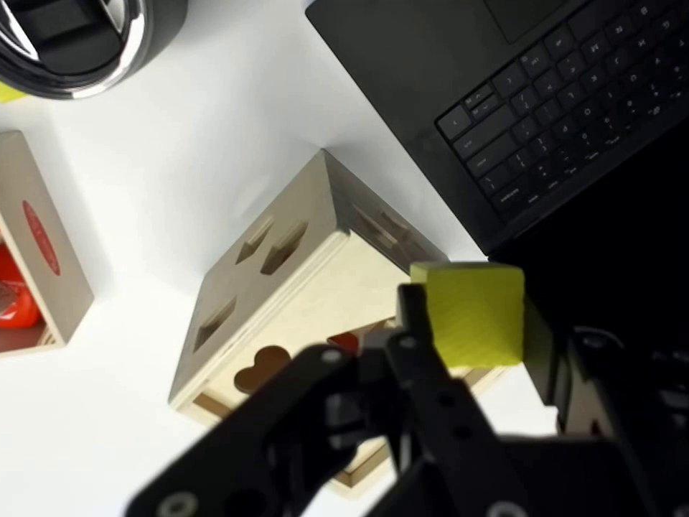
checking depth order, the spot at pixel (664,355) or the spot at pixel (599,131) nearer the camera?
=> spot at pixel (664,355)
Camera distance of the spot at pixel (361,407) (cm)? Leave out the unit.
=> 11.9
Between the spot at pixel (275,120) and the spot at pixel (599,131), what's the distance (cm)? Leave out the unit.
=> 24.3
